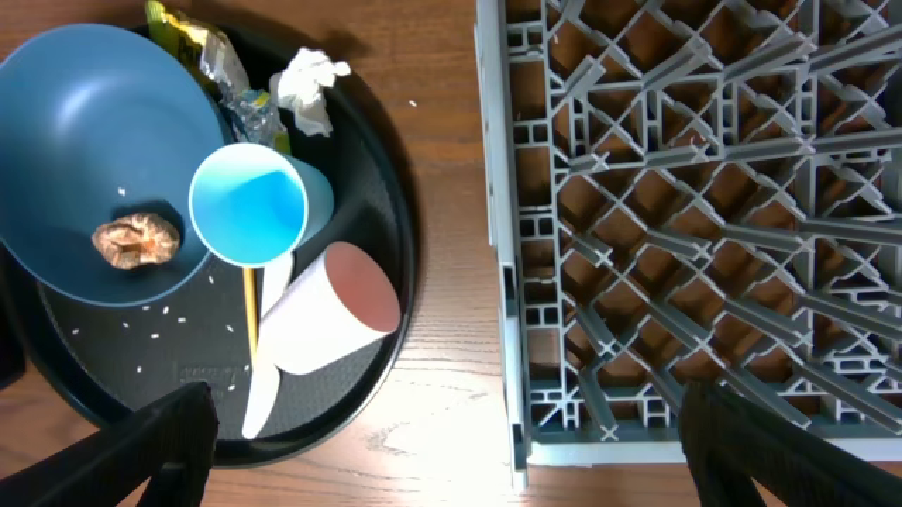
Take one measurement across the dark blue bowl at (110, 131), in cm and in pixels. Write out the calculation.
Physical size ~ 20.5 cm
Opposite edges: (112, 27), (112, 306)
Size in pixels = 306 - 27 = 279 px
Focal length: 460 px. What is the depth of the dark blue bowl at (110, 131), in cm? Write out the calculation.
Distance from the camera = focal length * physical size / size in pixels = 460 * 20.5 / 279 = 33.8 cm
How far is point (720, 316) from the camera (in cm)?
33.2
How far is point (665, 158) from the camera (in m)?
0.312
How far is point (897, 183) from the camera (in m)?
0.298
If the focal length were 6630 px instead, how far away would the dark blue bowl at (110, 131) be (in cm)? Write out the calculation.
Distance from the camera = focal length * physical size / size in pixels = 6630 * 20.5 / 279 = 487.2 cm
